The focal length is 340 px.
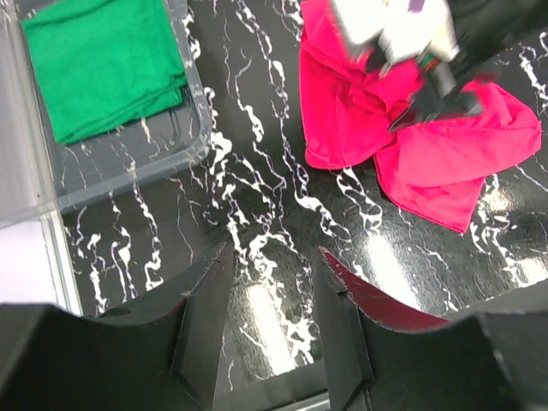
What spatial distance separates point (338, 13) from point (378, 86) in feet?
0.714

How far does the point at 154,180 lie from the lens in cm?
44.1

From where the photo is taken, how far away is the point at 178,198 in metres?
0.433

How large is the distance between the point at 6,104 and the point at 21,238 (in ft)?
0.657

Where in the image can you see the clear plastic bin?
(137, 158)

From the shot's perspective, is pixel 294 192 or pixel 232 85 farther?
pixel 232 85

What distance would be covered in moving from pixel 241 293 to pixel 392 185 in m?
0.219

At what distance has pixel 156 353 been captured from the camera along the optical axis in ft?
0.201

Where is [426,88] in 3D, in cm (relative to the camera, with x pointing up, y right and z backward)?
(7.7, 9.7, -21.3)

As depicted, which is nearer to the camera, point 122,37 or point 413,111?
point 413,111

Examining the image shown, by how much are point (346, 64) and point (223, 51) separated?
18.1 cm

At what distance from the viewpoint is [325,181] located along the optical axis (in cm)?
41.5

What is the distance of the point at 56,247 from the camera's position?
0.440 metres

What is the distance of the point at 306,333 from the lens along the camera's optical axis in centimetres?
38.6

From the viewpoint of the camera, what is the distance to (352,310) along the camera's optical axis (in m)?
0.079

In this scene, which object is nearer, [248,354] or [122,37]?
[248,354]

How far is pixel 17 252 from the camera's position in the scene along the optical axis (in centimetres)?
43.5

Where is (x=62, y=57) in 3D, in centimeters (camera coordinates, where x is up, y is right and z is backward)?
(21.3, -29.9, -46.5)
